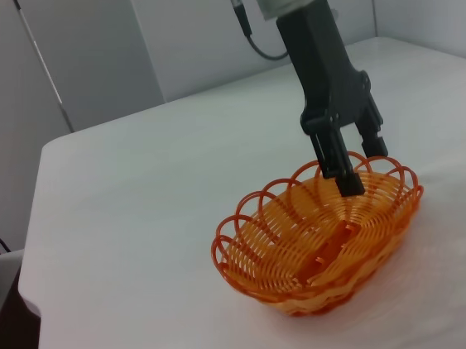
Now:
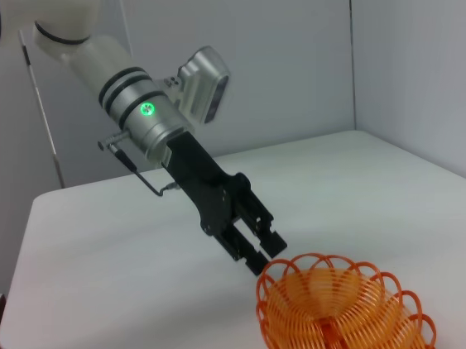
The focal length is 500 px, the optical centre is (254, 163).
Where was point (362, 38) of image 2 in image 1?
out of view
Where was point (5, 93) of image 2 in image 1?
out of view
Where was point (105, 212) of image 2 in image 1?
[118, 151]
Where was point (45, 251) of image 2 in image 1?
[60, 196]
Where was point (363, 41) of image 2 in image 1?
out of view
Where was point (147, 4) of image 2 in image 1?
out of view
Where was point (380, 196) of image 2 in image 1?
[414, 101]
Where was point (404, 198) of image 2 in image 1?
[442, 100]
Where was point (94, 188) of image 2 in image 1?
[105, 130]
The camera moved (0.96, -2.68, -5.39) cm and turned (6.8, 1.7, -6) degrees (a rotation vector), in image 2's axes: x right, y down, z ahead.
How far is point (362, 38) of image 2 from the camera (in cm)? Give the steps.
Match in image 1: out of view, so can't triangulate
Depth by eye ≈ 91.3 cm
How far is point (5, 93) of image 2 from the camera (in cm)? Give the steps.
Match in image 1: out of view, so can't triangulate
Depth by eye ≈ 112.8 cm
